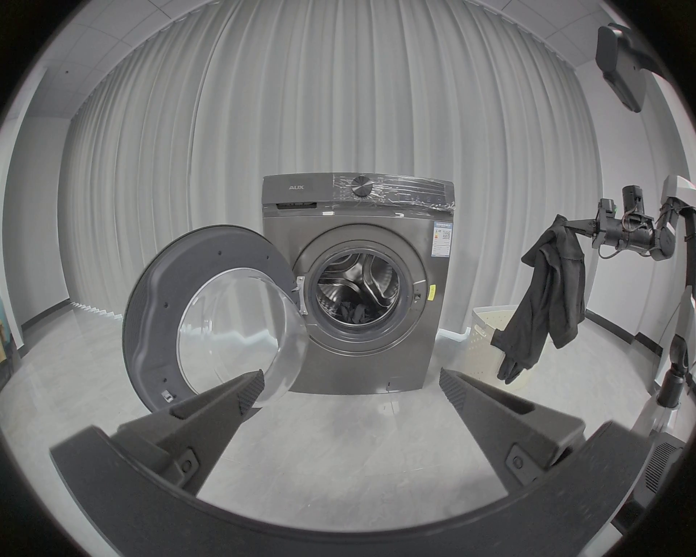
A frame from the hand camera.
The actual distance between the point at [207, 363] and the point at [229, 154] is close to 103.7 cm.
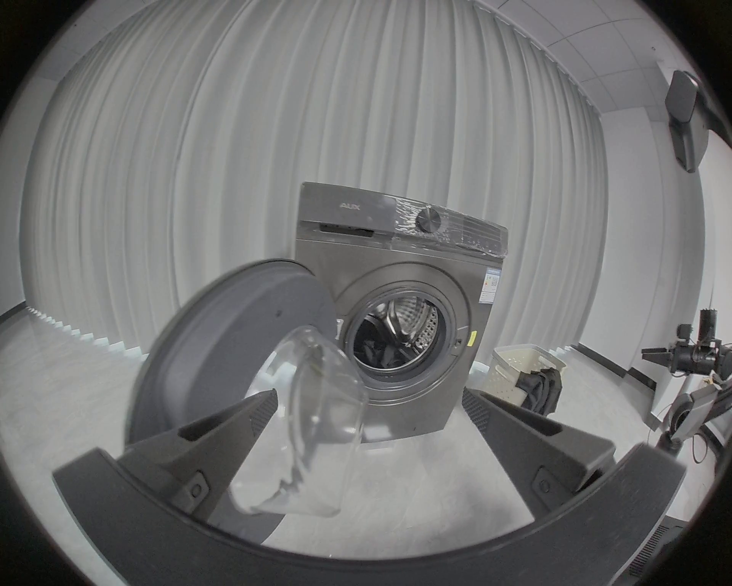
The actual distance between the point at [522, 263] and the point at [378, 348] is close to 107.8 cm.
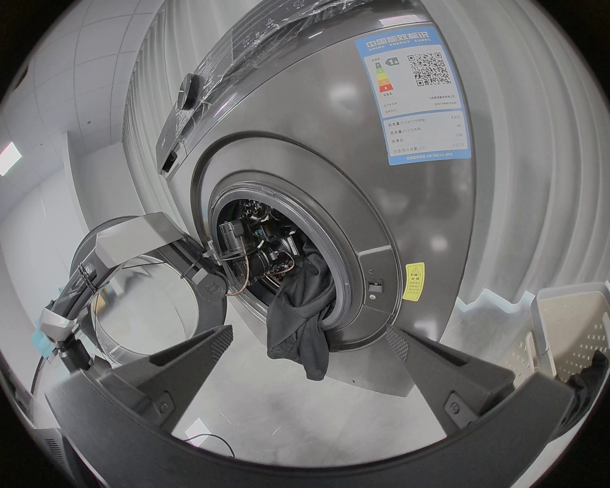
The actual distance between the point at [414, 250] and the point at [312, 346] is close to 29.0 cm.
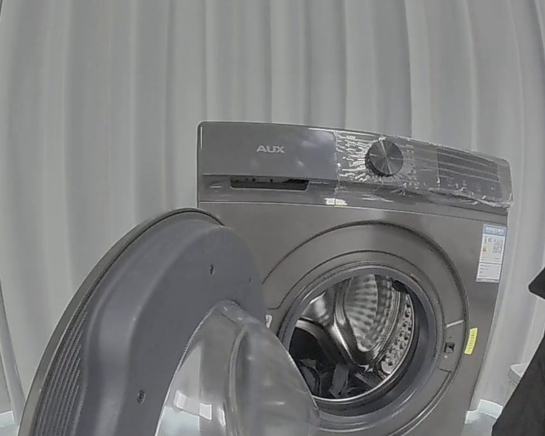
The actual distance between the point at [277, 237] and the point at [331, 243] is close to 9.4 cm.
